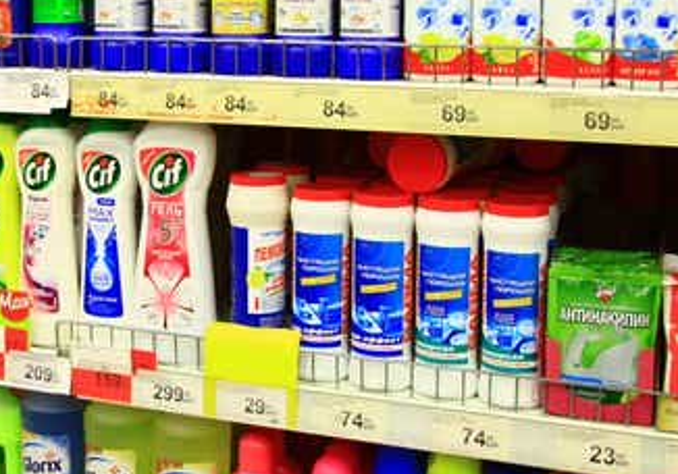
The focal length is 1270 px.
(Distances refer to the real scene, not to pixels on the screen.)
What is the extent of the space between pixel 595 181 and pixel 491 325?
478 millimetres

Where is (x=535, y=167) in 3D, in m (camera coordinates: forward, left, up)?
(1.82, -0.27, 0.10)

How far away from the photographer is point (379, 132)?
1.68 m

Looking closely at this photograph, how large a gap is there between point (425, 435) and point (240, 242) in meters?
0.34

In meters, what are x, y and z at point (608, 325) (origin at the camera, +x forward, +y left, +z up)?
(1.56, -0.31, -0.10)

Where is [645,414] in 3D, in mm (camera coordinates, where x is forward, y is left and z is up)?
(1567, -357, -209)

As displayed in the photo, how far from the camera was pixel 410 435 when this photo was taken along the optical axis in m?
1.61

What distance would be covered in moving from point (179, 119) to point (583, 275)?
0.53 metres

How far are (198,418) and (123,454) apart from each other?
0.12 metres

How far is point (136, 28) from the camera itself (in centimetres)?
171

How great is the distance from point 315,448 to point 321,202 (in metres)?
0.45

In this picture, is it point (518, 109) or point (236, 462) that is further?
point (236, 462)

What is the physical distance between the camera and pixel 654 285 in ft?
5.05

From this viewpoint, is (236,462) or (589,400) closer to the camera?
(589,400)

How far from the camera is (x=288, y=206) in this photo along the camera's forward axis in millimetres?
1697

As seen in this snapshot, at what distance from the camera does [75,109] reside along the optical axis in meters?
1.68

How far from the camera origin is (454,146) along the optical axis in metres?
1.68

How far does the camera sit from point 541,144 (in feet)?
5.93

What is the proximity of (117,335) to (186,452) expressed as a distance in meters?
0.19

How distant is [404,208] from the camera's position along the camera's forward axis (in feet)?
5.32
